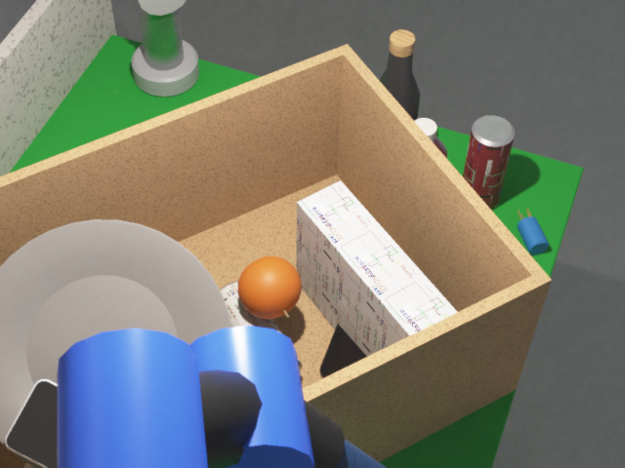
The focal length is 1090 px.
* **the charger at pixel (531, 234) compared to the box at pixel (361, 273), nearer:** box
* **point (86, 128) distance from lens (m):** 1.52
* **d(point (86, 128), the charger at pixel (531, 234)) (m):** 0.63
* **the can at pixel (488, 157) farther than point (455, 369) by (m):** 0.21
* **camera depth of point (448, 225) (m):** 1.23
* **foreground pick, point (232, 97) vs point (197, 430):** point (197, 430)
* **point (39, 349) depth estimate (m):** 1.12
